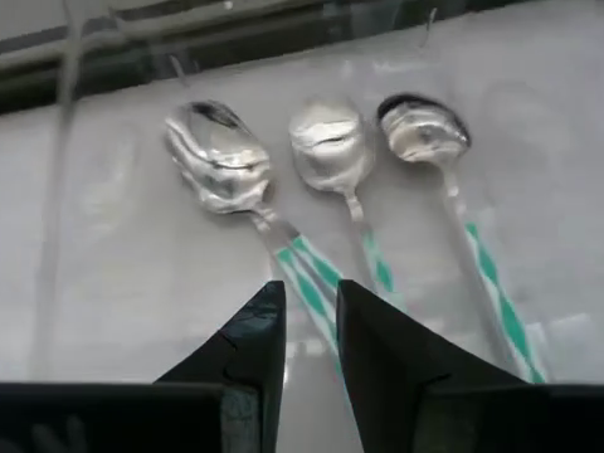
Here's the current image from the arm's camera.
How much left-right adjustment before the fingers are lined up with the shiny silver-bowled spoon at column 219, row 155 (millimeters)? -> Left: 32 millimeters
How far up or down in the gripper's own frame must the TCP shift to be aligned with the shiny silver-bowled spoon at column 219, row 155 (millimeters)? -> Up: 23 millimeters
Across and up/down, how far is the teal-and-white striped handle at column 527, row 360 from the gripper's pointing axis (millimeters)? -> Right: 90 millimeters, then down: 45 millimeters
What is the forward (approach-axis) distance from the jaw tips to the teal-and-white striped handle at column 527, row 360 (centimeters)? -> 3.3 centimeters
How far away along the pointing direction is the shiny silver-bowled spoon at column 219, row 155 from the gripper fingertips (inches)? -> 3.7 inches
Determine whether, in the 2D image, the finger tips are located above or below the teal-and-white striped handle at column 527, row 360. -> Above
